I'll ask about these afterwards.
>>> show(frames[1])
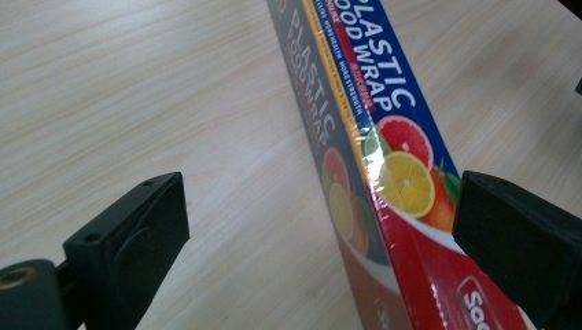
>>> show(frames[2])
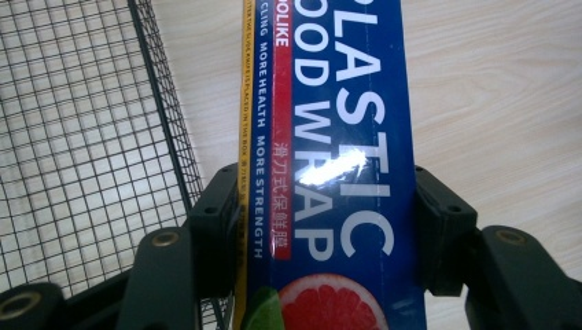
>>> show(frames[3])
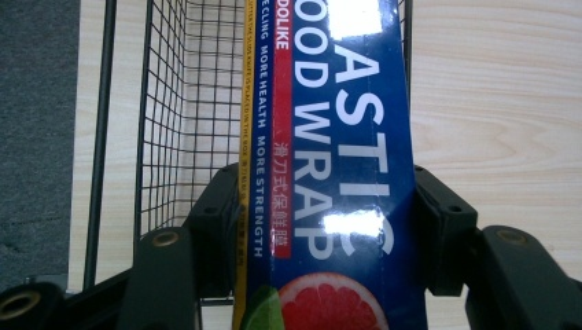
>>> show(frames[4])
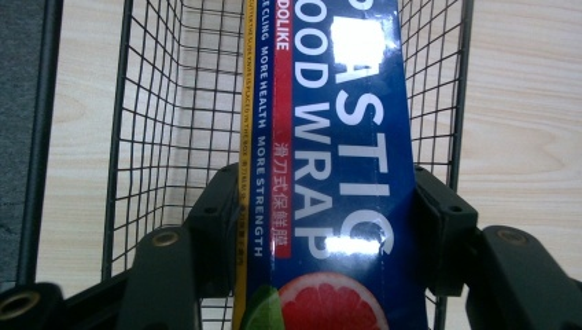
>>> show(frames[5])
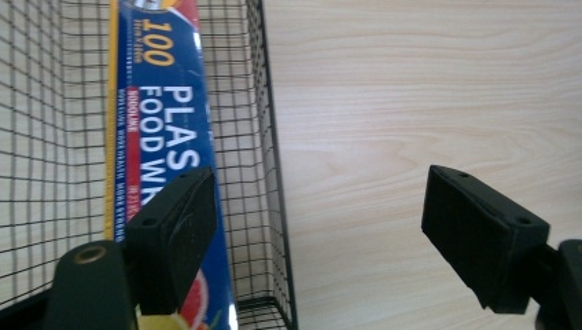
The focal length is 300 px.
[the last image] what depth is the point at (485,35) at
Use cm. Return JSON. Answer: {"estimate_cm": 32.5}
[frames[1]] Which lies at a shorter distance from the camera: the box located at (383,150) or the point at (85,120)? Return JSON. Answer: {"estimate": "box located at (383,150)"}
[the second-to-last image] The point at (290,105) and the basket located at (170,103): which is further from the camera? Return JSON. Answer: {"estimate": "basket located at (170,103)"}
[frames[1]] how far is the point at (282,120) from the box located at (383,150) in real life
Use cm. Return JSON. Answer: {"estimate_cm": 8.0}
